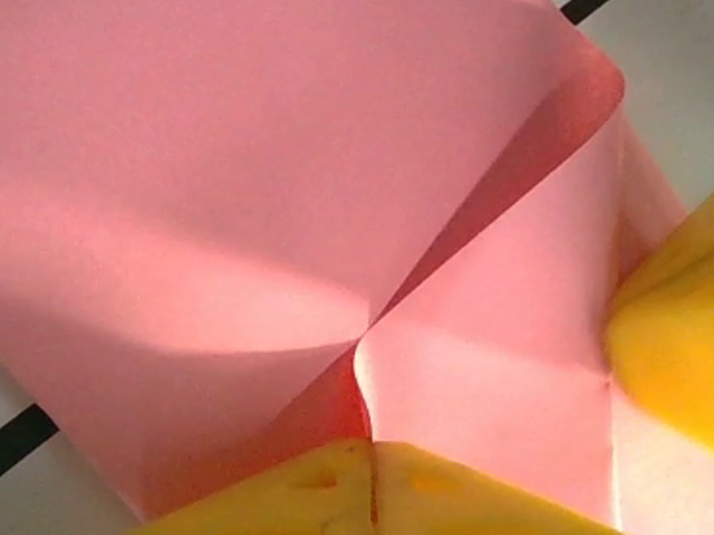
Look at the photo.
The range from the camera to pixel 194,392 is 9.1 centimeters.
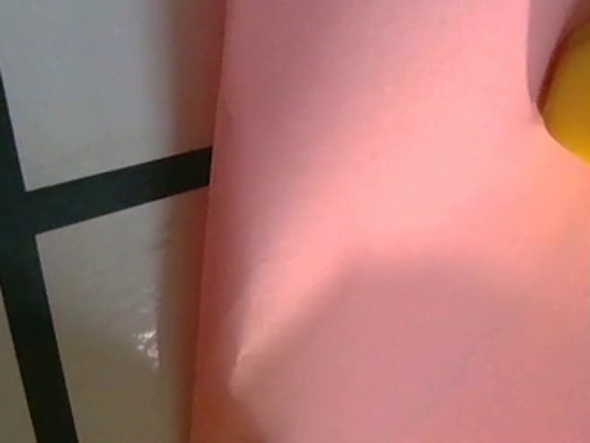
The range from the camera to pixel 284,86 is 7.8 centimeters.
